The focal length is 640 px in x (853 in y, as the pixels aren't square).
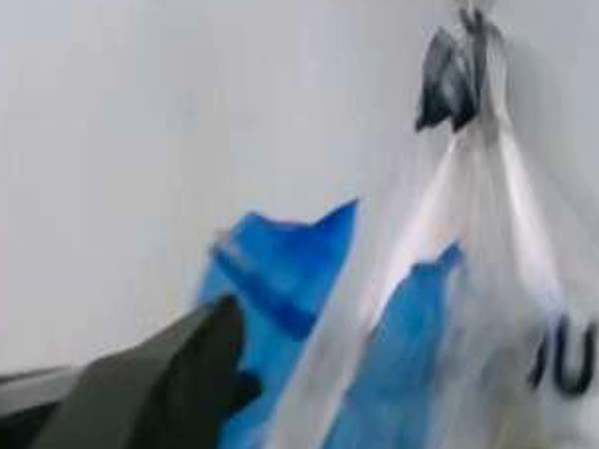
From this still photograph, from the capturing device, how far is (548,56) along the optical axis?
16.38 inches

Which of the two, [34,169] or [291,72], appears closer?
[291,72]

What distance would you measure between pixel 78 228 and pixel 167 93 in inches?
6.61

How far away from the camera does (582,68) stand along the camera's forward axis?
0.401 m

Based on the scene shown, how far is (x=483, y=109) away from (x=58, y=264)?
0.510 meters

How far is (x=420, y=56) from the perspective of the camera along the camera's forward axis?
47.9 centimetres

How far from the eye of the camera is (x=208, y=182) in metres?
0.615

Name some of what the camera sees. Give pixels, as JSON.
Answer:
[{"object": "bag", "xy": [469, 432]}]

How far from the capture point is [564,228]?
1.265ft

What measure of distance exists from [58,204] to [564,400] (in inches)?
23.31

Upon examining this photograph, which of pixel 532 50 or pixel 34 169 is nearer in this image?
pixel 532 50

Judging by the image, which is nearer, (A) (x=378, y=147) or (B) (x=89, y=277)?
(A) (x=378, y=147)

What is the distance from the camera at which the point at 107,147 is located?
704 mm

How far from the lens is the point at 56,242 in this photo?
0.759 metres

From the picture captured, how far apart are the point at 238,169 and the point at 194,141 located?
58 mm

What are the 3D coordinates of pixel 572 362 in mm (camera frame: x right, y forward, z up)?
(149, 329, -56)

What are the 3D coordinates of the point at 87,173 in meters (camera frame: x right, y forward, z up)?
(-0.215, 0.724, 0.037)

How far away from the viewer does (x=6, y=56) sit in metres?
0.817
